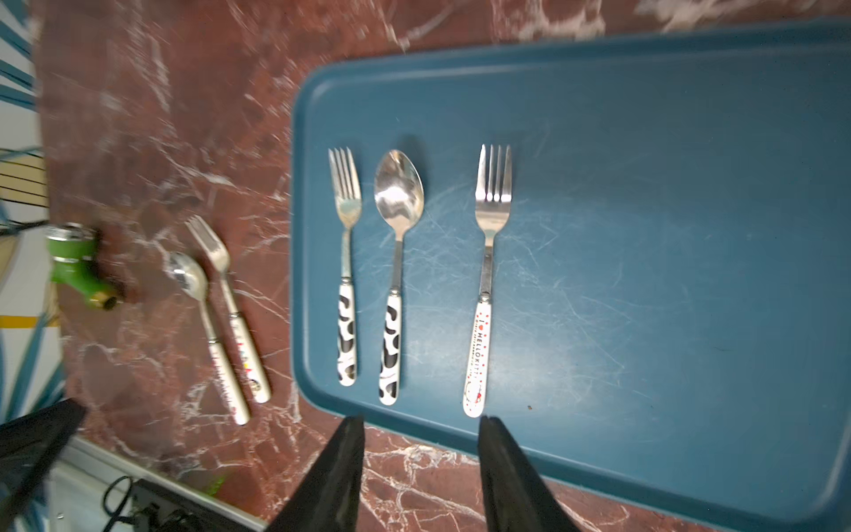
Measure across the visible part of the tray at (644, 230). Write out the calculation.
True size: about 27.5 cm
Edge pixels: (570, 44), (570, 485)
Size in the image = 485 - 44 = 441 px
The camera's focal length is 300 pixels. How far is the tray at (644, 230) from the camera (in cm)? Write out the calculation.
Depth = focal length * true size / size in the image = 300 * 27.5 / 441 = 18.7 cm
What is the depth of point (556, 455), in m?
0.218
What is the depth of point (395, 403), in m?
0.254
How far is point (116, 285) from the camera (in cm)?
35.5
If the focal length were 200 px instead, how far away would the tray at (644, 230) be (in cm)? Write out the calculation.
Depth = focal length * true size / size in the image = 200 * 27.5 / 441 = 12.5 cm
